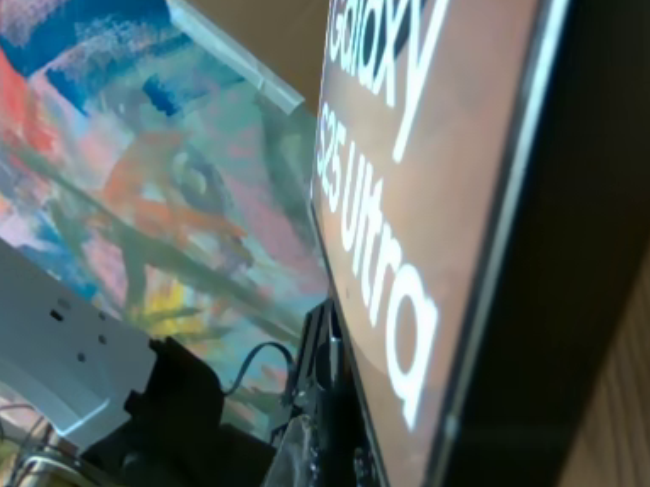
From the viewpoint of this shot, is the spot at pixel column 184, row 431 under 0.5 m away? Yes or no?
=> Yes
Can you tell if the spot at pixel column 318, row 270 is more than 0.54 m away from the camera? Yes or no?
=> Yes
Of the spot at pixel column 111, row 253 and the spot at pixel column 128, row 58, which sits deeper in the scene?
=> The spot at pixel column 111, row 253
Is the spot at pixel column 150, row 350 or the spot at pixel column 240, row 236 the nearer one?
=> The spot at pixel column 150, row 350
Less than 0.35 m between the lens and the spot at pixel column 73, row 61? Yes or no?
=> No
